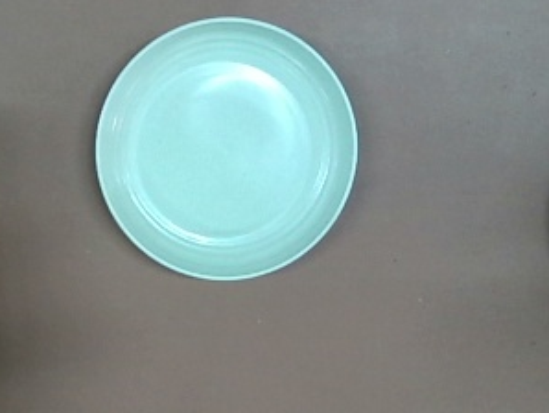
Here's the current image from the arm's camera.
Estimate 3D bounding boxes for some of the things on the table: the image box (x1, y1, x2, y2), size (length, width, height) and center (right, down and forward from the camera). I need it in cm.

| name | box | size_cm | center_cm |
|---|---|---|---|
| light green plate | [96, 18, 357, 280] | [19.6, 19.4, 1.8] | [-3.8, -4.3, 55.8] |

